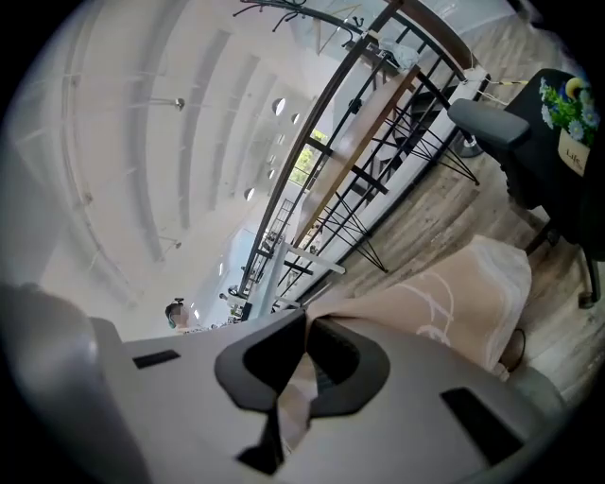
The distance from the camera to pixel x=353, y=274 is 136.8 centimeters.
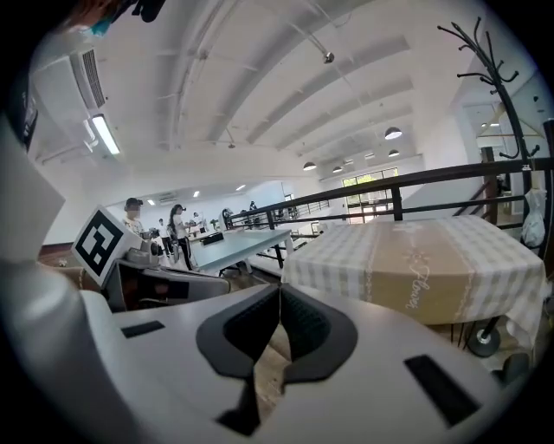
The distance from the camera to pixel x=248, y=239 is 116.8 centimeters.
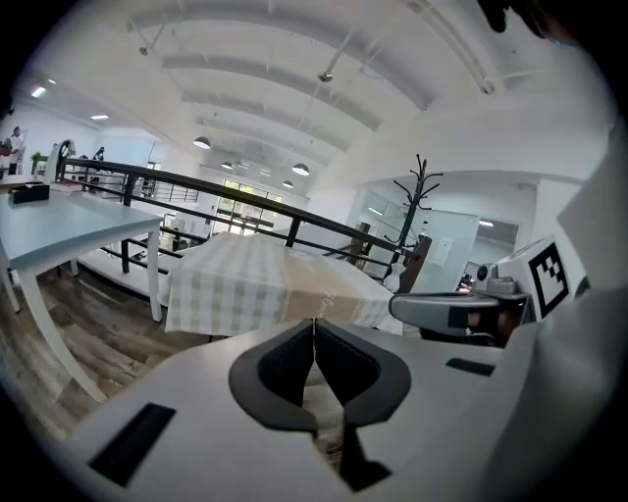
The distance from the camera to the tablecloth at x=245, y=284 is 43.3 centimeters.
